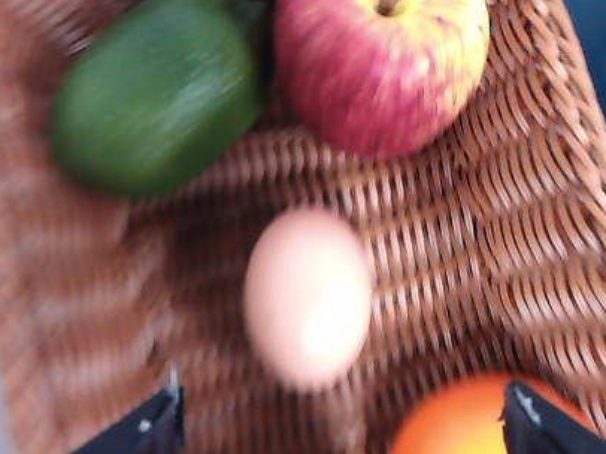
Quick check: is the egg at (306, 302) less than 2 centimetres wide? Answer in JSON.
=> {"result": false}
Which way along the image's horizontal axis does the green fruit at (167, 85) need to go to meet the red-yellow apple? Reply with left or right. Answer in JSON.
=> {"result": "right"}
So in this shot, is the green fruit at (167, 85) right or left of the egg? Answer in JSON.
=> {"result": "left"}
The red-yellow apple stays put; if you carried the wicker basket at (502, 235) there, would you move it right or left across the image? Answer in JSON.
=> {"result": "left"}
